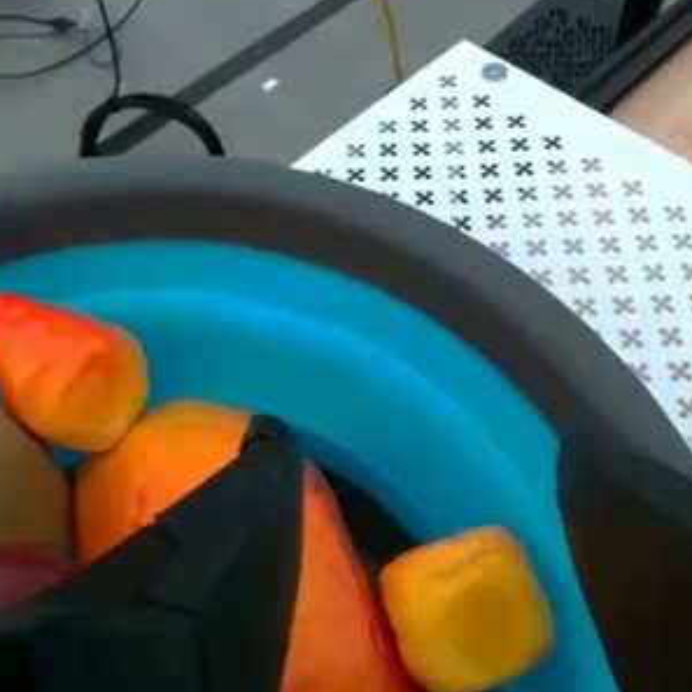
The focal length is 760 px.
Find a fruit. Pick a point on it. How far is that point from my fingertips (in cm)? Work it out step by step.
Where the fingertips would meet: at (427, 451), depth ≈ 11.0 cm
Fruit: at (462, 592), depth ≈ 12.0 cm
Ahead = object depth − fingertip depth = 12.0 − 11.0 = 1.0 cm
Right of the fingertips ≈ 0.7 cm
Down from the fingertips ≈ 2.5 cm
Distance = √(ahead² + right² + down²) = √(1.0² + 0.7² + 2.5²) = 2.8 cm
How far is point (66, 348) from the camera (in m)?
0.150
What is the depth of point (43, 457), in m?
0.147
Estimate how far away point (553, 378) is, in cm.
12.5
